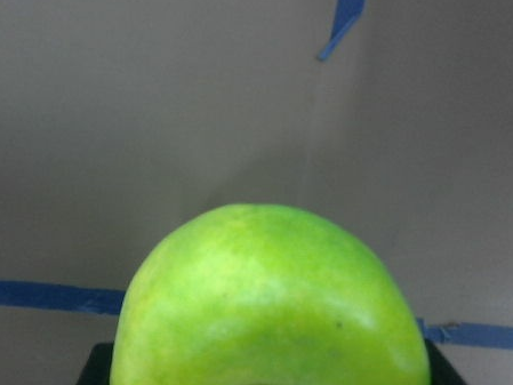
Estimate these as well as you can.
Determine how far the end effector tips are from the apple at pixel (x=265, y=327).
3.1 cm

